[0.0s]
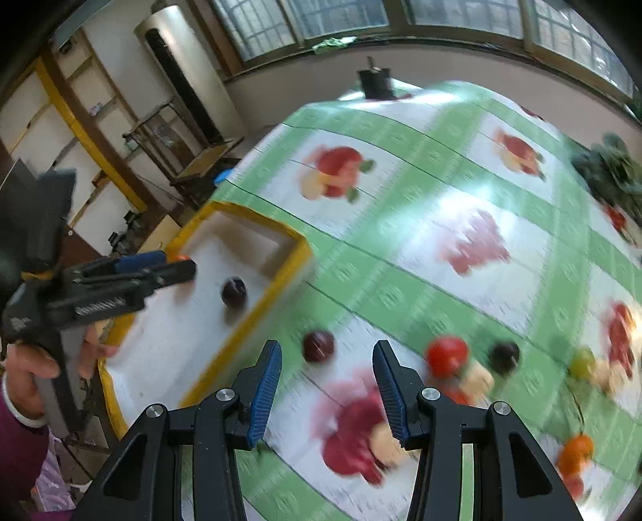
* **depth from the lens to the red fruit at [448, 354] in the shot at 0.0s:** 151 mm
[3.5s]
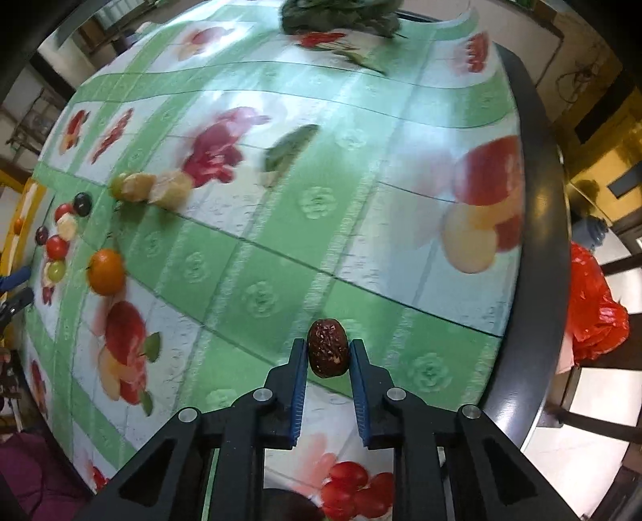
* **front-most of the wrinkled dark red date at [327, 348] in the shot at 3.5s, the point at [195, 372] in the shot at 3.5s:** the wrinkled dark red date at [327, 348] in the shot at 3.5s
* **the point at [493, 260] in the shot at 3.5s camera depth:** 108 mm
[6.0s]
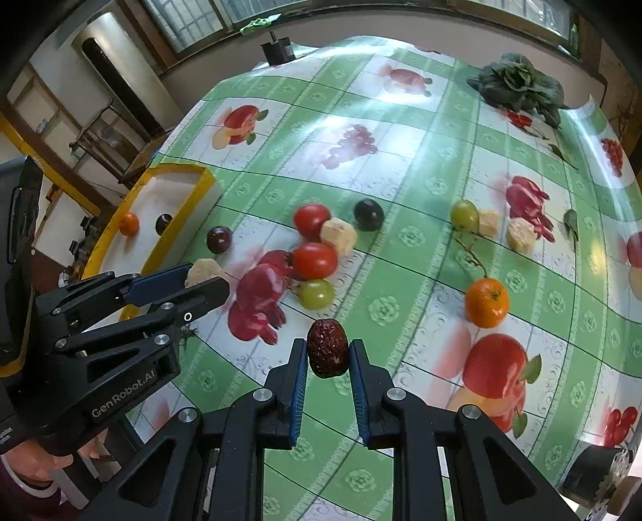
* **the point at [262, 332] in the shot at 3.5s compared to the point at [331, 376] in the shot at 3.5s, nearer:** the point at [331, 376] in the shot at 3.5s
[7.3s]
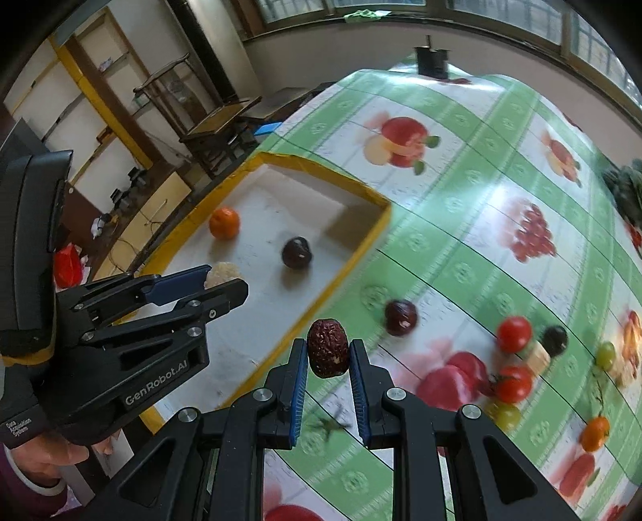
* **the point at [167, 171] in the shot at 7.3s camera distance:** 1330 mm
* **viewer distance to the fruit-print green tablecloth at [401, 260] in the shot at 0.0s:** 226 mm
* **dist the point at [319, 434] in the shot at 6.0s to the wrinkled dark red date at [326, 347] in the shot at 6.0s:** 97 mm
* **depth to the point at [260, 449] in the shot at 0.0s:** 172 mm
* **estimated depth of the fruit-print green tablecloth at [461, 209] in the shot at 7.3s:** 224 mm
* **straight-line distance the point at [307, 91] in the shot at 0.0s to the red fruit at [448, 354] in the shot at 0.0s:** 1606 mm
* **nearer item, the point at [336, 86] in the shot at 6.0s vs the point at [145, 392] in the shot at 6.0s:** the point at [145, 392] in the shot at 6.0s
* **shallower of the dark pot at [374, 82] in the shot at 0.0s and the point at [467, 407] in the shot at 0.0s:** the point at [467, 407] in the shot at 0.0s
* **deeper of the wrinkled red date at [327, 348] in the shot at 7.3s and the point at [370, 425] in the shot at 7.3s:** the wrinkled red date at [327, 348] in the shot at 7.3s
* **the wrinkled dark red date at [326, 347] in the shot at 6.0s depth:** 111 mm
